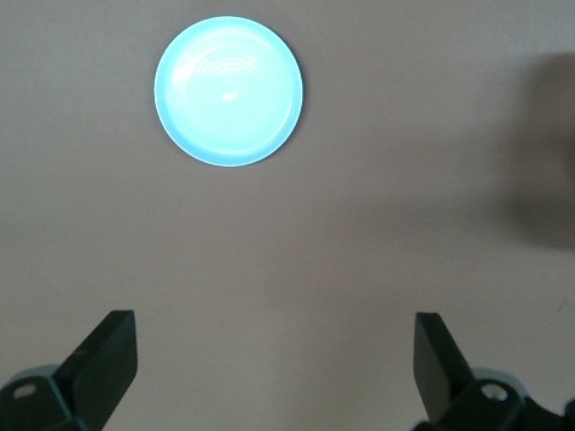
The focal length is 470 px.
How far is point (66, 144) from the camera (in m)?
0.618
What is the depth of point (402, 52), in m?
0.596
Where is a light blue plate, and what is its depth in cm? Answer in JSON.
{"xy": [229, 88], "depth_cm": 60.0}
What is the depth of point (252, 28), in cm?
58.1
